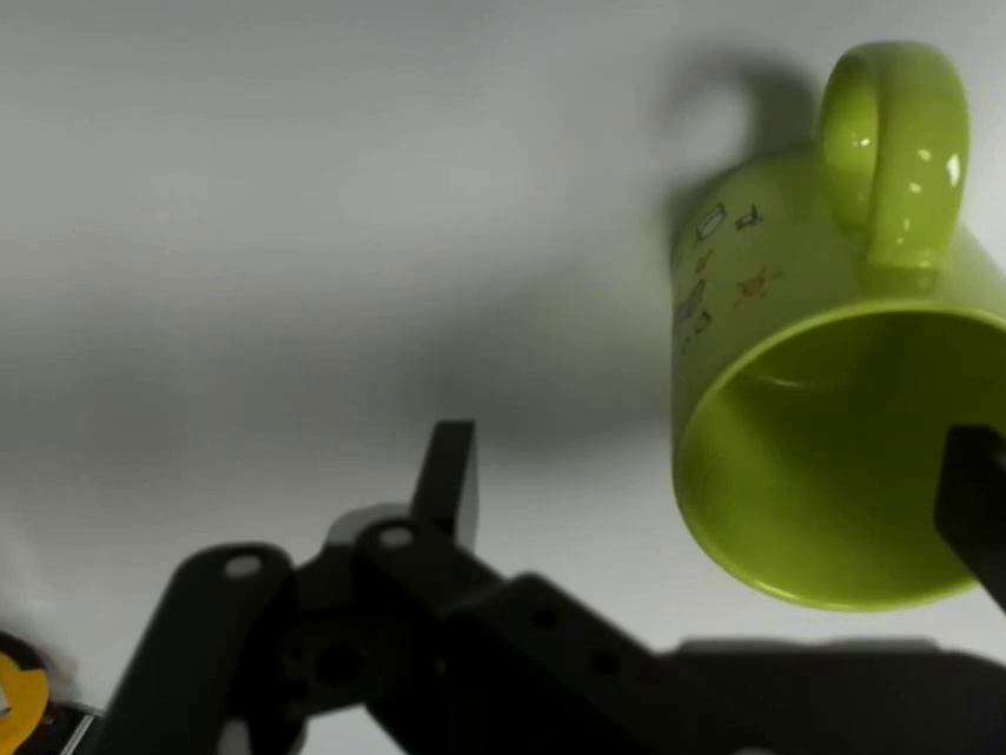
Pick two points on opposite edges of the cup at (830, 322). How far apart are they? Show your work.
Actual size ~ 12.3 cm
Opposite edges: (765, 158), (939, 597)
Size in pixels = sqrt((939 - 765)**2 + (597 - 158)**2) = 472 px
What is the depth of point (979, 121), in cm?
24.0
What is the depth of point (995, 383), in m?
0.212
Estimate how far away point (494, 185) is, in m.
0.265
